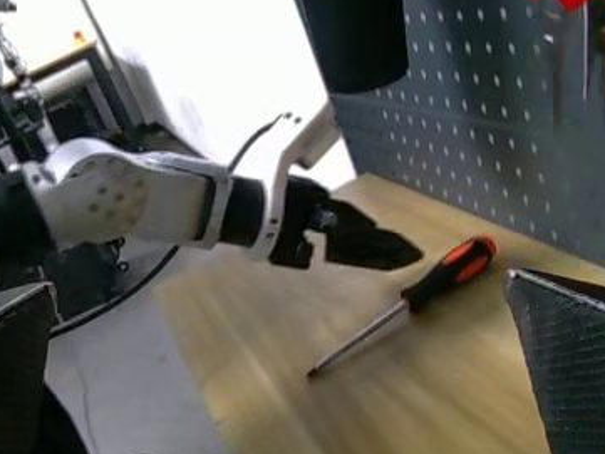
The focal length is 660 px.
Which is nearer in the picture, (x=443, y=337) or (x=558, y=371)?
(x=558, y=371)

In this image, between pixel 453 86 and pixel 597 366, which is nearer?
pixel 597 366

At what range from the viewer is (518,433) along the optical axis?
387mm

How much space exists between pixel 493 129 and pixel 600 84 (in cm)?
12.5

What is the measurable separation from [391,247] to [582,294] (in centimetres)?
42.6

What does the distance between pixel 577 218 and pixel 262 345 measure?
26.4 centimetres

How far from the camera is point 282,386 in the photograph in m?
0.511

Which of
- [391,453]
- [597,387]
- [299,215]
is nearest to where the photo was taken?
[597,387]

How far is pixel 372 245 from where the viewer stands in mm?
506

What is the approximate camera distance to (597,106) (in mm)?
413

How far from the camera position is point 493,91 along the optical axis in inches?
19.52

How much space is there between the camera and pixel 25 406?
0.270 ft

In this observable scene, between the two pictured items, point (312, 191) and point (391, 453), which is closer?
point (391, 453)

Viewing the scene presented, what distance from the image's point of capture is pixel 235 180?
45.9 cm

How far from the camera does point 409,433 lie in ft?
1.376

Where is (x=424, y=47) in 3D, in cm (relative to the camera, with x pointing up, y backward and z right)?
(14.3, -54.9, 9.6)

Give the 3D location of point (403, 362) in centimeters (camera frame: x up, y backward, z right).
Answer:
(-9.8, -48.2, 7.1)

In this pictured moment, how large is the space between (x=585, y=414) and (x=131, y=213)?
36.3 cm

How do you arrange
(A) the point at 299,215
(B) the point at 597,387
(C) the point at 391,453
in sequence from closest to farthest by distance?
(B) the point at 597,387
(C) the point at 391,453
(A) the point at 299,215

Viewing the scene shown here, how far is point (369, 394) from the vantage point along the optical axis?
464mm

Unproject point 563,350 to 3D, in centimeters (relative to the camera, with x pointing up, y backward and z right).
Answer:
(-1.6, -9.1, 3.4)

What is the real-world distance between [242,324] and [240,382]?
3.48 inches

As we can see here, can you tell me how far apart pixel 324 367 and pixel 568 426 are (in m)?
0.429
